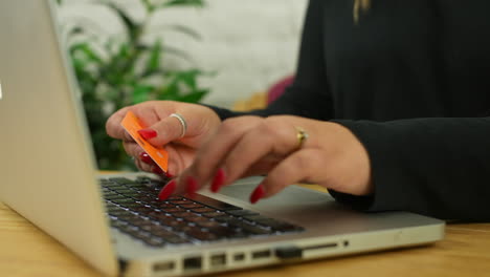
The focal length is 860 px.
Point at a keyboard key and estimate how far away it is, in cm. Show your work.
Position in the image: (213, 203)
Endpoints: (187, 196), (241, 209)
Span in pixels = sqrt((241 - 187)**2 + (209 - 196)**2) = 56 px
True span ~ 4.6 cm
Distance from the camera = focal length * true span / span in pixels = 860 * 4.6 / 56 = 70.6 cm
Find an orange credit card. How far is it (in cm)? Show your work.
Position in the image: (142, 143)
Endpoints: (125, 116), (168, 167)
Span in pixels = sqrt((168 - 125)**2 + (167 - 116)**2) = 67 px
True span ~ 6.3 cm
Distance from the camera = focal length * true span / span in pixels = 860 * 6.3 / 67 = 80.9 cm
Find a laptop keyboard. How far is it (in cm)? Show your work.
Position in the image: (180, 216)
Endpoints: (107, 204), (299, 231)
Span in pixels = sqrt((299 - 107)**2 + (231 - 204)**2) = 194 px
True span ~ 14.7 cm
Distance from the camera = focal length * true span / span in pixels = 860 * 14.7 / 194 = 65.2 cm
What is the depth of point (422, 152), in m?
0.706
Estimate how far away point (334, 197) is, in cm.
72.2
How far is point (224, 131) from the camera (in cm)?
63.5
